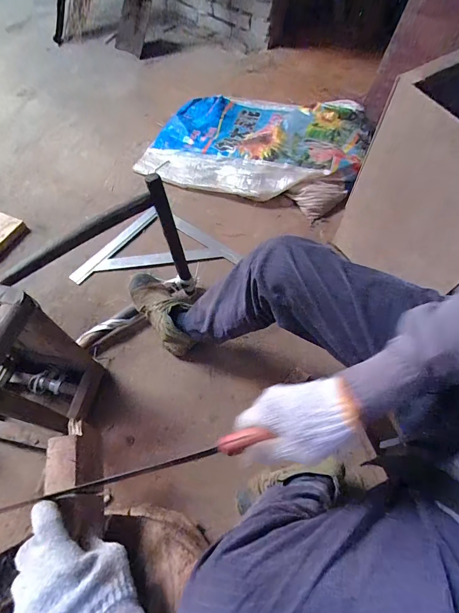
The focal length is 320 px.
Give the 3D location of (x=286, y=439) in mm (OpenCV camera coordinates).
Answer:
(57, 132, 322)

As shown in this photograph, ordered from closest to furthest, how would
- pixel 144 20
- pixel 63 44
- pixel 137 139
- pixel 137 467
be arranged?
pixel 137 467 < pixel 137 139 < pixel 144 20 < pixel 63 44

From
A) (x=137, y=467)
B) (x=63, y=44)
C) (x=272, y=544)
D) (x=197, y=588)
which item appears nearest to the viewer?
(x=197, y=588)

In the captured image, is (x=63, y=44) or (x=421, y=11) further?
(x=63, y=44)

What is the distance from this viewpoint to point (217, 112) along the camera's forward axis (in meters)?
1.317

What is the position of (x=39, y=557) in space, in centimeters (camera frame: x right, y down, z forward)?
(-19.1, 25.2, 32.4)

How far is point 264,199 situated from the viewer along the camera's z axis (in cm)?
113.5

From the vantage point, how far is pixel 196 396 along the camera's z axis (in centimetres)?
86.4

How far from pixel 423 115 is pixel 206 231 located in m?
0.708

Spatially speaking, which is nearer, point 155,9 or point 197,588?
point 197,588

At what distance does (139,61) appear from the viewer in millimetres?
1632

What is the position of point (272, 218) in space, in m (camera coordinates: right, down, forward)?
(0.154, -0.317, 1.156)

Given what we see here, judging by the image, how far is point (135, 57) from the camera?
65.04 inches

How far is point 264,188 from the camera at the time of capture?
3.680 feet

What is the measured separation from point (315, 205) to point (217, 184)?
35.8 cm

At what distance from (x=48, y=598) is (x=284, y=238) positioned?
20.25 inches

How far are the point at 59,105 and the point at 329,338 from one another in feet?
5.533

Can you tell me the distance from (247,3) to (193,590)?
2.161 m

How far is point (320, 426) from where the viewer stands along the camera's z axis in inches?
12.38

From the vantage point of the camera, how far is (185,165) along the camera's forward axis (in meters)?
1.204

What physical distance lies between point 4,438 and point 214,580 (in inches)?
27.90

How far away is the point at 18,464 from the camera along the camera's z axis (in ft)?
2.470

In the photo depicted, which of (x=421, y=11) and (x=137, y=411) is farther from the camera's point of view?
(x=421, y=11)
